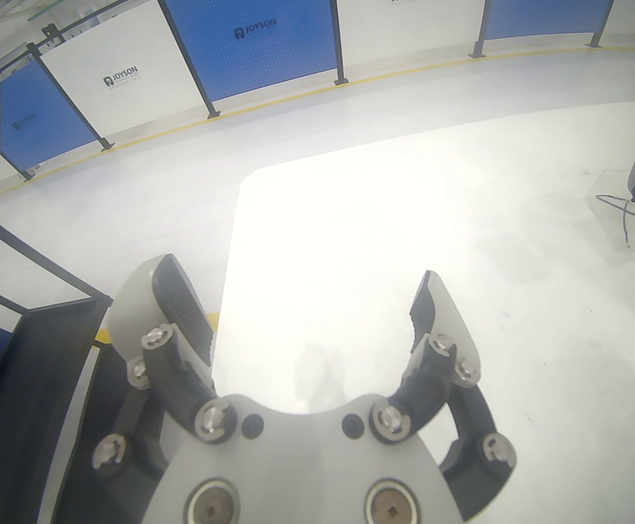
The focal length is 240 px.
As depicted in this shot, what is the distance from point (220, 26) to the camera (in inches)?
79.94

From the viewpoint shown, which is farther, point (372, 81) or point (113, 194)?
point (372, 81)

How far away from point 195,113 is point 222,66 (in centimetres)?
60.5

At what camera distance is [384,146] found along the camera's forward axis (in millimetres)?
423

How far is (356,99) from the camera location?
2153mm

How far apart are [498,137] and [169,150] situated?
272.9 centimetres

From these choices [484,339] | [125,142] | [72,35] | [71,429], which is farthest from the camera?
[125,142]

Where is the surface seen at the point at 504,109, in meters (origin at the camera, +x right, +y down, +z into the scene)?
(1.448, -1.124, 1.633)

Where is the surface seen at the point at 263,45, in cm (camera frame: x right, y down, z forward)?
(-42.8, -210.2, 219.8)

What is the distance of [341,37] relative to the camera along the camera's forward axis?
7.219ft

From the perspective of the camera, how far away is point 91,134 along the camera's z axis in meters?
2.654

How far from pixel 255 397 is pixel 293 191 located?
1.011 ft

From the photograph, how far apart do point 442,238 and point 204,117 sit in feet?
10.438

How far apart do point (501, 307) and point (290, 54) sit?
297.6cm

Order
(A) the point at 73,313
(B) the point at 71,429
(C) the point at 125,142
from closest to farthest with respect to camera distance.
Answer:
(A) the point at 73,313
(B) the point at 71,429
(C) the point at 125,142

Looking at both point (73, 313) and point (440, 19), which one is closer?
point (73, 313)

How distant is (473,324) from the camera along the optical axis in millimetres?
224

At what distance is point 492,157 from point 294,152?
1656 millimetres

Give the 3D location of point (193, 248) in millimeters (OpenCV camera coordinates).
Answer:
(-683, -86, 1413)

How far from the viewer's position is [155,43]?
206.5cm

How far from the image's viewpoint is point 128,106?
2.492 metres

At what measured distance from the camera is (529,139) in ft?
1.191

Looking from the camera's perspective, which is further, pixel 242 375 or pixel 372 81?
pixel 372 81
